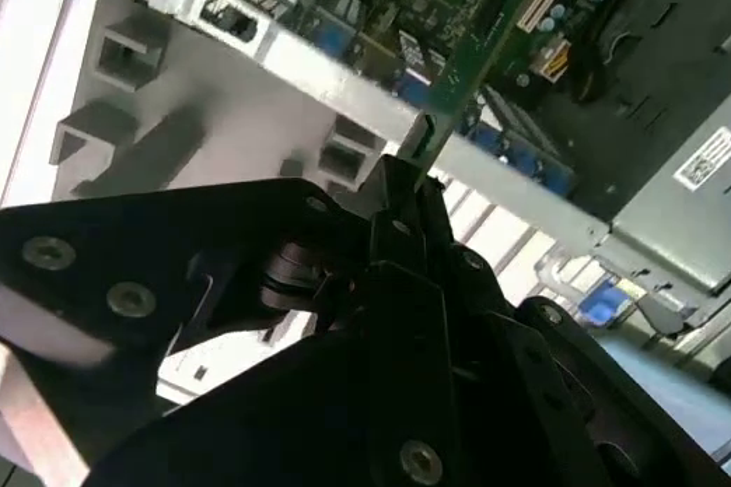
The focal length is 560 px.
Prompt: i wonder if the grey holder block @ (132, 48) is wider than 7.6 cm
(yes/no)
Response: No.

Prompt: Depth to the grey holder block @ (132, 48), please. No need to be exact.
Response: I'd say 32 cm.

